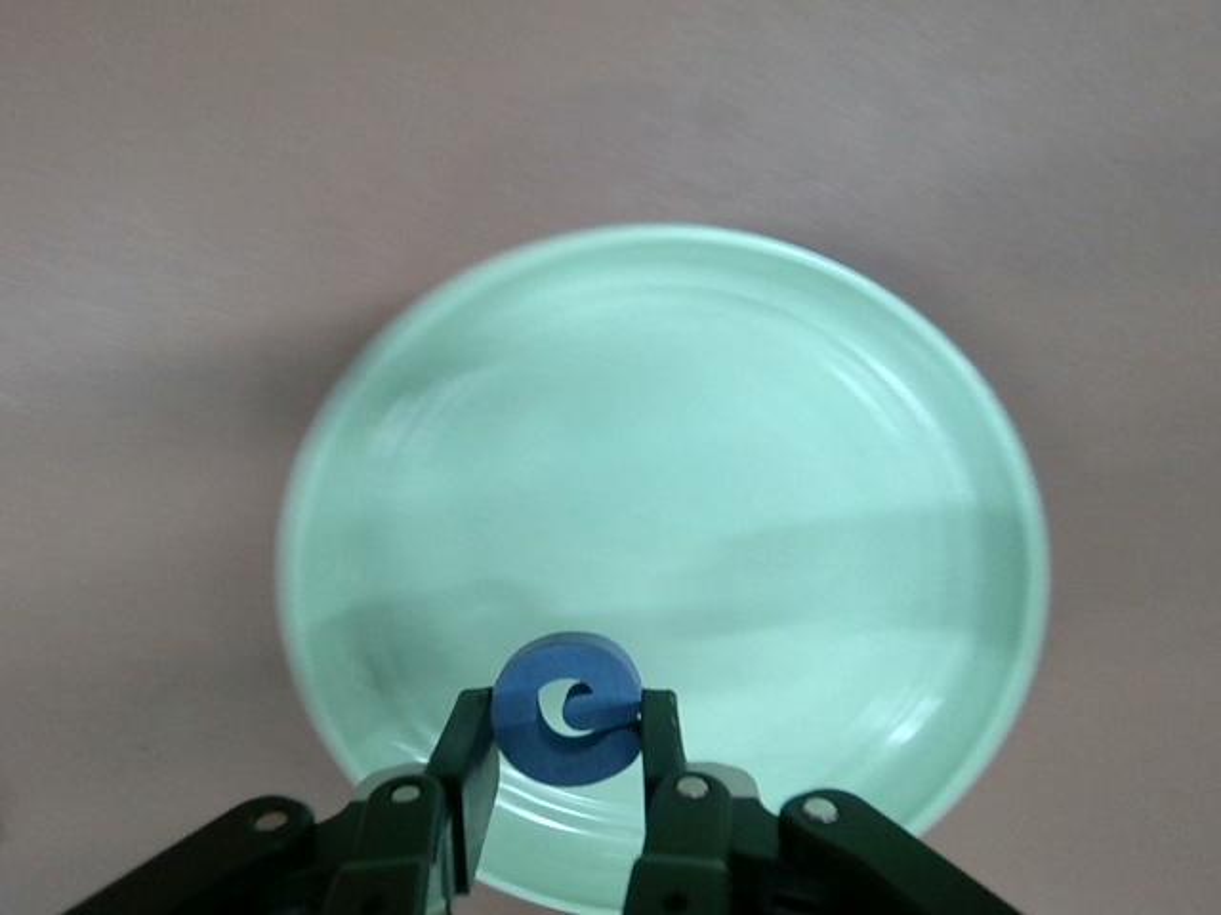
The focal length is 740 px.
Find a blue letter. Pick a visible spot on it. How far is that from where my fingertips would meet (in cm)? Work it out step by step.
Where the fingertips would meet: at (566, 729), depth: about 16.4 cm
Blue letter: at (565, 708), depth: about 14.5 cm
Ahead = object depth - fingertip depth = 14.5 - 16.4 = -1.9 cm
Right of the fingertips: about 0.1 cm
Down from the fingertips: about -1.1 cm
Distance = sqrt(ahead^2 + right^2 + down^2) = sqrt((-1.9)^2 + 0.1^2 + (-1.1)^2) = 2.2 cm
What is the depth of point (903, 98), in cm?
18.3
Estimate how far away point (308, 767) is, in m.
0.237
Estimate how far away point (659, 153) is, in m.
0.188
